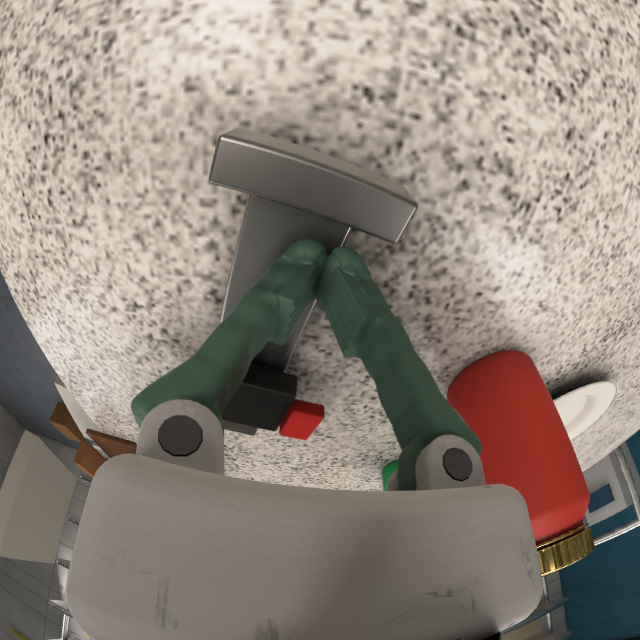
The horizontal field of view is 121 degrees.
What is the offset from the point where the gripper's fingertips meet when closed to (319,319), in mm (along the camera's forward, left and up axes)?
(36, 1, -22)

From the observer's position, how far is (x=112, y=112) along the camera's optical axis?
0.089m

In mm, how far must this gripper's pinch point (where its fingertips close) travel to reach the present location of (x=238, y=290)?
41

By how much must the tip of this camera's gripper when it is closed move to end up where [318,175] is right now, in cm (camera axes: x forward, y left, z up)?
(-4.7, 0.1, 2.2)

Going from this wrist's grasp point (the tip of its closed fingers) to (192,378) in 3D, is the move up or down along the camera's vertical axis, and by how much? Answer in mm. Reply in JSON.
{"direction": "down", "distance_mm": 36}

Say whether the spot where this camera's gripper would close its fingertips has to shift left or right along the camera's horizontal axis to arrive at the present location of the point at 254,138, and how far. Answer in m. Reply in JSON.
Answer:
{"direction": "left", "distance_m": 0.022}

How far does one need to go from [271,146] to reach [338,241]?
0.172 ft

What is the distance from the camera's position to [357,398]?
22.2 centimetres

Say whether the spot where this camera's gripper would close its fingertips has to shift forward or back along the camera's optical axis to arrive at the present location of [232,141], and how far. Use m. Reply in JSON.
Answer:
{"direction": "back", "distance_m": 0.055}

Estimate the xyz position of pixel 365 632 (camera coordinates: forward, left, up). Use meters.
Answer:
(0.025, -0.006, -0.043)

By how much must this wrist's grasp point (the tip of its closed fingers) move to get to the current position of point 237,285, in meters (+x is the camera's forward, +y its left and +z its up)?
(0.006, 0.040, -0.006)

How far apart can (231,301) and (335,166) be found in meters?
0.086

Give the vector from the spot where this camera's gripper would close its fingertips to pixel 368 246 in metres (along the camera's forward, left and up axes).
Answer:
(0.005, -0.022, 0.012)

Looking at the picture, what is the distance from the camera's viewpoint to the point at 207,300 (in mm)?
161

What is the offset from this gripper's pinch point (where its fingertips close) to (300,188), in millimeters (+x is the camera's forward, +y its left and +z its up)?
(-44, 7, 19)

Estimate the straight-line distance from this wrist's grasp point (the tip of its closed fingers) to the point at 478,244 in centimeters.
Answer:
8.1

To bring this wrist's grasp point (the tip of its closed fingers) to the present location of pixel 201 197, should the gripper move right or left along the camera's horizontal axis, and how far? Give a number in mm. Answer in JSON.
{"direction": "left", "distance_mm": 54}

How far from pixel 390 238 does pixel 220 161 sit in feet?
0.207

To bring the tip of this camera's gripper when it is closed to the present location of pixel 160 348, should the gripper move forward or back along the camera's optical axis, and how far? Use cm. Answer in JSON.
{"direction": "forward", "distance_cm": 5.5}

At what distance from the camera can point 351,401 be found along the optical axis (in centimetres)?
22.5
